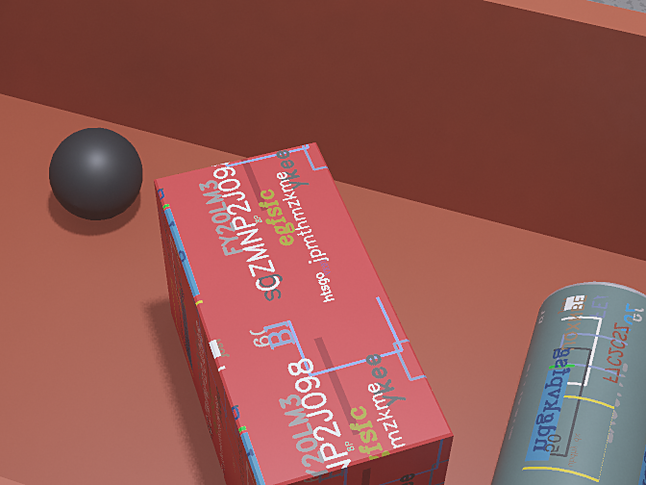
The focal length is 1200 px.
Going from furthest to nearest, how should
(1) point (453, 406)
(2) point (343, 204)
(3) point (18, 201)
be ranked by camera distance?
(3) point (18, 201), (1) point (453, 406), (2) point (343, 204)

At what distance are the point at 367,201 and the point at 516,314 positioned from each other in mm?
86

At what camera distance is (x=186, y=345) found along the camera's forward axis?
1.508 feet

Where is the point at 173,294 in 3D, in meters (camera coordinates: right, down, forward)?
(-0.058, 0.020, 0.463)

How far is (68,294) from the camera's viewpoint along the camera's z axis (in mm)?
497

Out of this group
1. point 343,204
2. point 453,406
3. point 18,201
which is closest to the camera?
point 343,204

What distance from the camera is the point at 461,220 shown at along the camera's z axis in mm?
528

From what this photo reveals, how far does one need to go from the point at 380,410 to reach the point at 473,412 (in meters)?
0.105

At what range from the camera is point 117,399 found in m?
0.465

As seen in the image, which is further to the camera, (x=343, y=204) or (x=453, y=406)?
(x=453, y=406)

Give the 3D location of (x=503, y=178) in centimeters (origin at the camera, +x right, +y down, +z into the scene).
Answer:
(7.6, -2.7, 50.6)

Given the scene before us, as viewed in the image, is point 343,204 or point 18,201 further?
point 18,201

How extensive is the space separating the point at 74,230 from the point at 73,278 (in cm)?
2.7

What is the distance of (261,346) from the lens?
38.3cm

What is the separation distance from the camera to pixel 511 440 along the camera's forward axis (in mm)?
412

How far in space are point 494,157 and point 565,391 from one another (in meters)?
0.124

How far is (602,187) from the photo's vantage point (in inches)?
19.35

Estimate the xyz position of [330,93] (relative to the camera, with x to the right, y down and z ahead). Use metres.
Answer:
(0.003, -0.062, 0.503)

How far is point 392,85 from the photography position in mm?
488

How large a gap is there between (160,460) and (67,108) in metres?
0.196

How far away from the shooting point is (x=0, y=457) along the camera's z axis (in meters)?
0.448

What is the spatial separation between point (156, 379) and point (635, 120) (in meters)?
0.212
